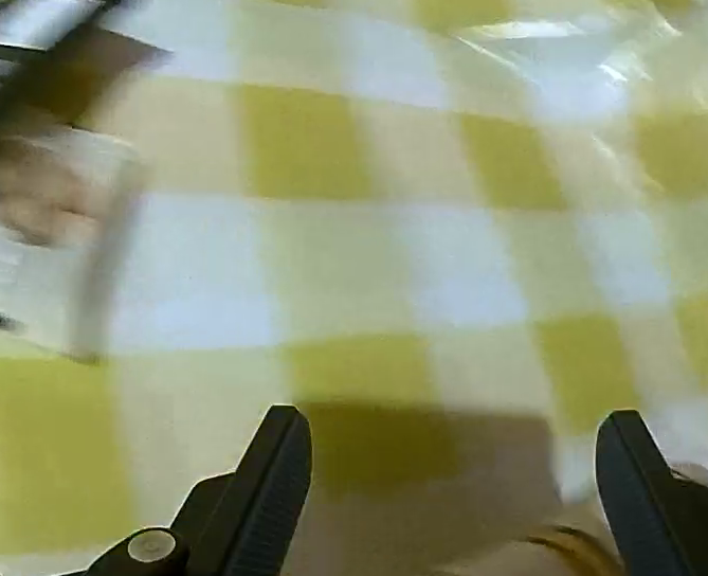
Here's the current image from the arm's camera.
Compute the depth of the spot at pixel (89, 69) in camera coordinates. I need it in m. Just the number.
0.226
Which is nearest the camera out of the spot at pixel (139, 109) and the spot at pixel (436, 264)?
spot at pixel (139, 109)
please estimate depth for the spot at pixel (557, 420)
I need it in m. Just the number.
0.257
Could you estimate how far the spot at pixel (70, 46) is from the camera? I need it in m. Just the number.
0.189
